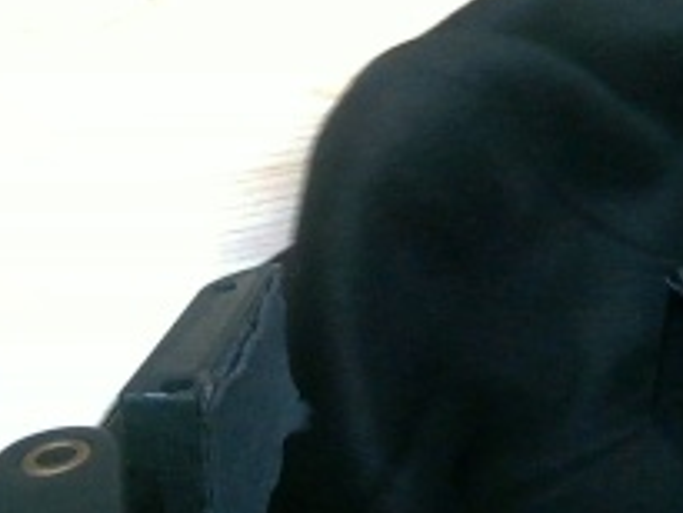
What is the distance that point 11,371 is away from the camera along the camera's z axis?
170 mm

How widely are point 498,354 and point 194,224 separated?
0.275 ft

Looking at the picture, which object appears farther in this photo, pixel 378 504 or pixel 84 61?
pixel 84 61

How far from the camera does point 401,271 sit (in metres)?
0.164

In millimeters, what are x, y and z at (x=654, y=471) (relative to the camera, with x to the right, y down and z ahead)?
(72, 49, 157)

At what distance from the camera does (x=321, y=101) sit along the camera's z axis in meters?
0.212

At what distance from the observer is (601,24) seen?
0.187 m

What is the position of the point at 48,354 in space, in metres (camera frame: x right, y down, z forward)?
(-0.067, 0.023, 0.172)

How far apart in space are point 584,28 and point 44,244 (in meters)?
0.148

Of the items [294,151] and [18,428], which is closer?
[18,428]

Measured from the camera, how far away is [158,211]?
192 mm

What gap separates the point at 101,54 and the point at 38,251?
6.4 centimetres

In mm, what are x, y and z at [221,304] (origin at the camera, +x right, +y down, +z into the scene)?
(-15, 6, 96)

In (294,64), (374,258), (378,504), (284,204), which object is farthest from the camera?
(294,64)

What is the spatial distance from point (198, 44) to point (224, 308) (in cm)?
14.4

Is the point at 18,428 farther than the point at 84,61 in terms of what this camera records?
No

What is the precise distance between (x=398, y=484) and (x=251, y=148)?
0.336ft

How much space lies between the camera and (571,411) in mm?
163

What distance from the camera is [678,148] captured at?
19.0 cm

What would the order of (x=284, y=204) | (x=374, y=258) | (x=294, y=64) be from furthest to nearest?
(x=294, y=64)
(x=284, y=204)
(x=374, y=258)

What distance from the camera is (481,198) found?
0.573ft

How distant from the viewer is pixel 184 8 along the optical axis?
8.86 inches
